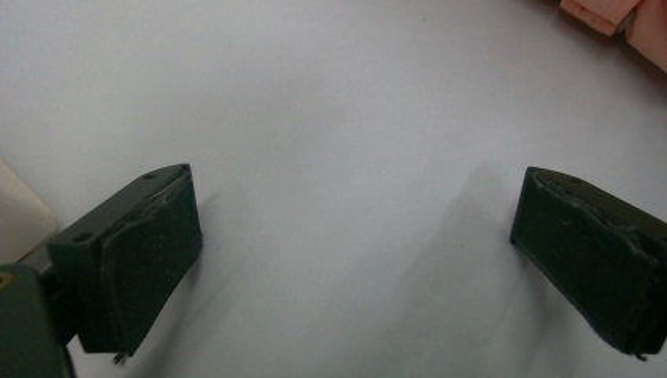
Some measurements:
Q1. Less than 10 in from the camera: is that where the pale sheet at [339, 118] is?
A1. yes

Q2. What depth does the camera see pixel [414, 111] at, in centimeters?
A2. 11.8 cm

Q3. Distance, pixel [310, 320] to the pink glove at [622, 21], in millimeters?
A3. 152 mm

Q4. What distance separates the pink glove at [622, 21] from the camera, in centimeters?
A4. 12.5 cm

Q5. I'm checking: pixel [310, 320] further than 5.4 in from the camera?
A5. no

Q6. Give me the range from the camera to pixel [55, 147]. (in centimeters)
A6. 10.8 cm

